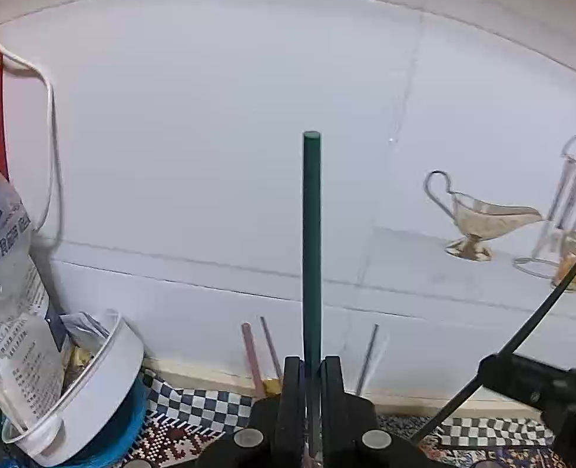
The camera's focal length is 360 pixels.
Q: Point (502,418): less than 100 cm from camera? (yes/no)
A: Yes.
